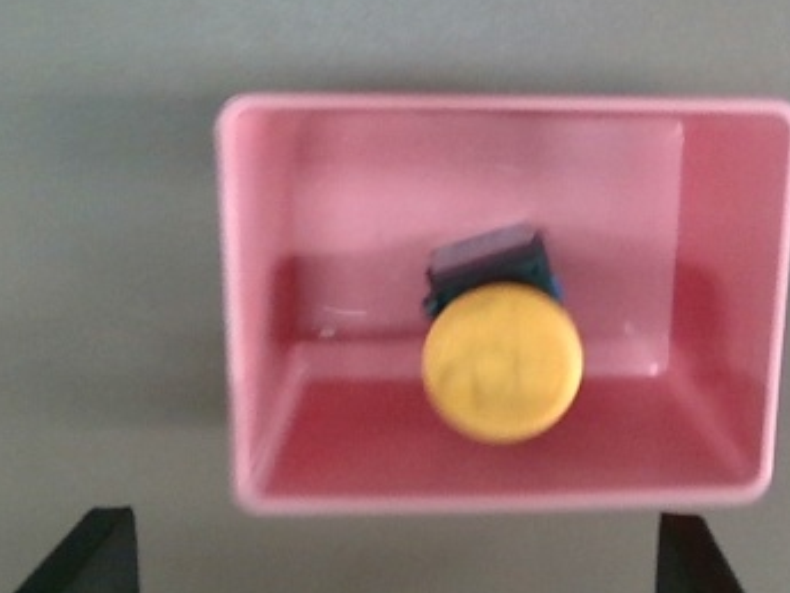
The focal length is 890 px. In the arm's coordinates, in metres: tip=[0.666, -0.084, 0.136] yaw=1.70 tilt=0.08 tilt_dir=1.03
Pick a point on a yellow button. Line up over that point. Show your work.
Yellow button: pixel (500, 353)
Where the gripper would land: (401, 327)
Gap right in the image ≈ 0.023 m
Gap up in the image ≈ 0.017 m (measured in the arm's xy plane; from this camera angle, the point appears below the landing spot)
Image right, in the arm's axes = (cos(yaw), sin(yaw)) = (cos(1.70), sin(1.70)) = (-0.129, 0.992)
Image up, in the arm's axes = (-sin(yaw), cos(yaw)) = (-0.992, -0.129)
Move = gap right × image right + gap up × image up = 0.023 × (-0.129, 0.992) + 0.017 × (-0.992, -0.129) = (-0.020, 0.021) m
Target = tip + move = (0.666, -0.084) + (-0.020, 0.021) = (0.646, -0.063) m
Length of the move = √((-0.020)² + 0.021²) = 0.029 m
Lined up to begin with (within 0.02 m)? 0.029 ≥ 0.02, so no
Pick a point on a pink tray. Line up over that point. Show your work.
Pink tray: pixel (658, 200)
Where the gripper would land: (401, 327)
Gap right in the image ≈ 0.085 m
Gap up in the image ≈ 0.041 m
Image right, in the arm's axes = (cos(yaw), sin(yaw)) = (cos(1.70), sin(1.70)) = (-0.129, 0.992)
Image up, in the arm's axes = (-sin(yaw), cos(yaw)) = (-0.992, -0.129)
Move = gap right × image right + gap up × image up = 0.085 × (-0.129, 0.992) + 0.041 × (-0.992, -0.129) = (-0.052, 0.079) m
Target = tip + move = (0.666, -0.084) + (-0.052, 0.079) = (0.614, -0.005) m
Length of the move = √((-0.052)² + 0.079²) = 0.095 m
Lined up to begin with (within 0.02 m)? 0.095 ≥ 0.02, so no
